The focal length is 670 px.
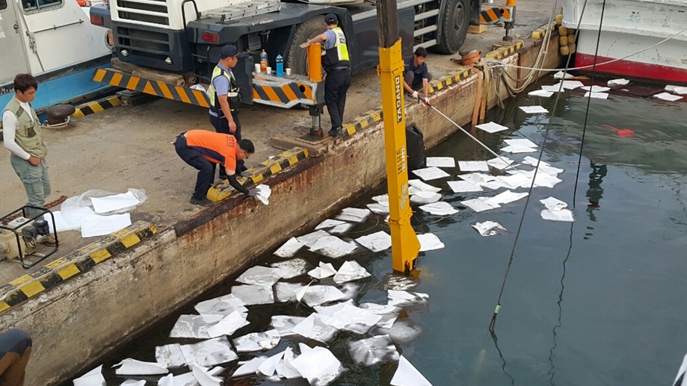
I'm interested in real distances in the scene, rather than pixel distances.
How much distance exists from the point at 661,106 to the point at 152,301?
10.7 meters

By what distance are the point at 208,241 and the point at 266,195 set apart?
0.92 m

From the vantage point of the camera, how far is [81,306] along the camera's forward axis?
5695mm

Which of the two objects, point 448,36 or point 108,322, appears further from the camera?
point 448,36

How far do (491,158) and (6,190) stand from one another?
6.96 metres

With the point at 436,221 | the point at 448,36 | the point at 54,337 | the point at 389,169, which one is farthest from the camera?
the point at 448,36

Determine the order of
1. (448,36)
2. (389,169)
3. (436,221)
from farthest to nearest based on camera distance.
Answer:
(448,36), (436,221), (389,169)

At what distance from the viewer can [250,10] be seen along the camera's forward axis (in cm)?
889

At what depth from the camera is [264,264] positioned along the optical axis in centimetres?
769

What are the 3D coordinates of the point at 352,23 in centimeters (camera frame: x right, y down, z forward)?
(14, -249, 991)

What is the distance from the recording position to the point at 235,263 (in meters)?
7.43

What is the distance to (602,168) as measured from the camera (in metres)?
10.2

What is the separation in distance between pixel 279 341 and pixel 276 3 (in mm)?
5053

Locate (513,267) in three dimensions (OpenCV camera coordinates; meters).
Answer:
(1.95, 0.85, 7.56)

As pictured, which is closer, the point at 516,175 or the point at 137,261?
the point at 137,261

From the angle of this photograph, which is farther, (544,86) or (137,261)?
(544,86)

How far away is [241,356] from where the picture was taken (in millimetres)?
6032

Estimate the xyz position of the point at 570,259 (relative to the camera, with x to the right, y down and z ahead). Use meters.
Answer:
(2.64, 0.77, 7.69)

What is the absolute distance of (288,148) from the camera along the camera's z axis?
333 inches

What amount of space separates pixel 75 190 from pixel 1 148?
71.5 inches

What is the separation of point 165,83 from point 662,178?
723 centimetres

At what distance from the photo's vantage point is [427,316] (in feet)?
21.8

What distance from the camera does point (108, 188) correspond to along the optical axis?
727 centimetres
